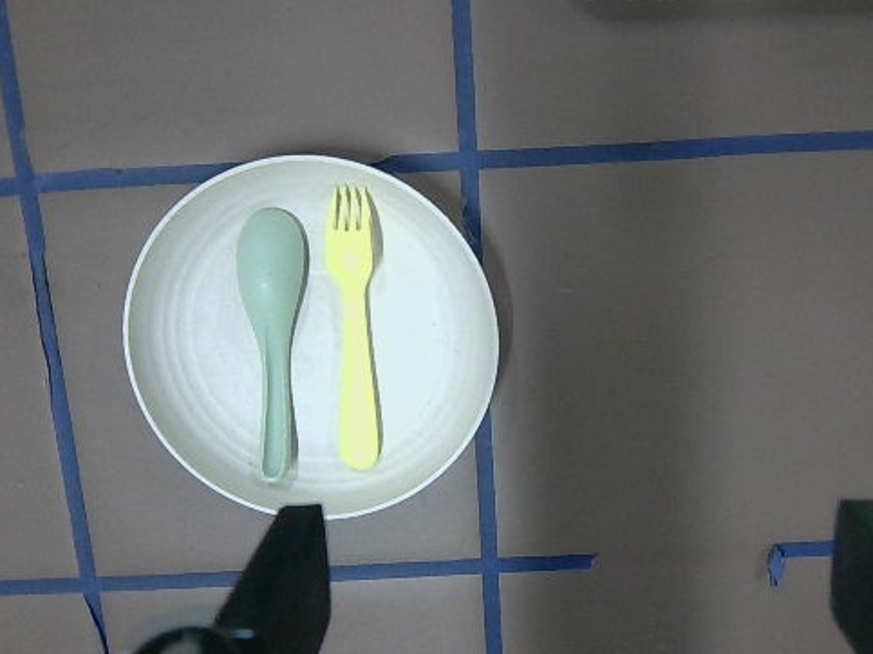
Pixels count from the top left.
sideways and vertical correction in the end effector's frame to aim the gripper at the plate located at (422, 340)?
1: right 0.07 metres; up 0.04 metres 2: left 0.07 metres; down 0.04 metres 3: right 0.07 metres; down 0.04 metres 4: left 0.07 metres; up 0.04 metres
2
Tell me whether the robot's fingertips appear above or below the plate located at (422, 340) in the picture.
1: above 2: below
2
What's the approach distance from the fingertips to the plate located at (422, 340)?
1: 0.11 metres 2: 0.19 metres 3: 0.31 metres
3
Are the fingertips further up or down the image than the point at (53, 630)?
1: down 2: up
2
